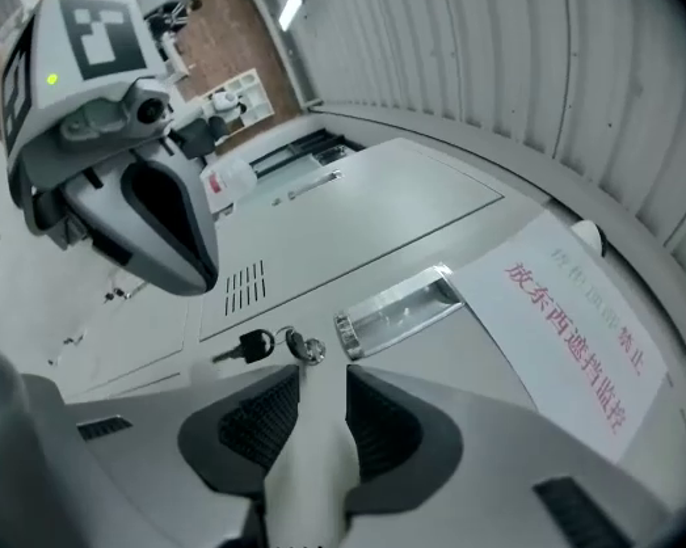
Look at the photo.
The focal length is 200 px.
**Is the locker door at (421, 213) nearer to the camera than the spot at (349, 337), or the other way round?**
spot at (349, 337)

**depth from camera for the spot at (164, 257)
(Unit: centimetres) Digits only.**
8.6

**Determine whether the spot at (495, 253) is positioned farther from the camera than the spot at (329, 146).**
No.

**What distance is the spot at (190, 359) from the camera at (centimetres)? Digits only.**
18.4

**Which one is deeper in the image, the spot at (276, 211) or the spot at (253, 270)?**
spot at (276, 211)

**Judging from the image, how far is the spot at (190, 359) from the spot at (164, 257) (centimetres)? Digits only.**
16.7

**Let me check the distance from the spot at (329, 146) to the spot at (276, 211). (Unit: centimetres) Digits only.**
307.8

